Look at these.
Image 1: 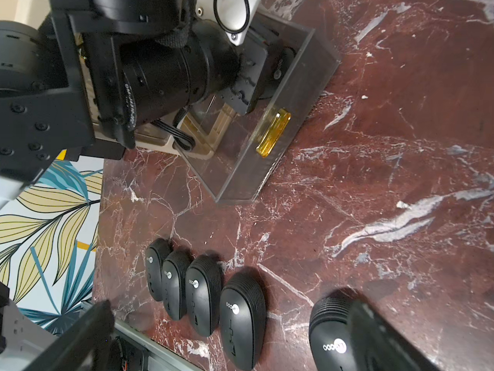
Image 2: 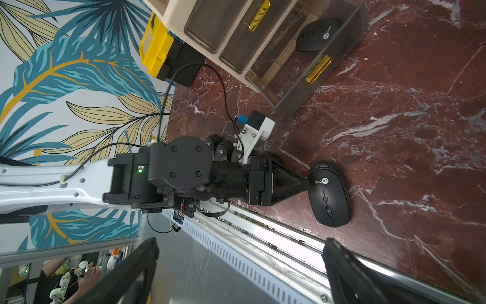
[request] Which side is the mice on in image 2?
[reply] right
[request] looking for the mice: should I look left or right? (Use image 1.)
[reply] left
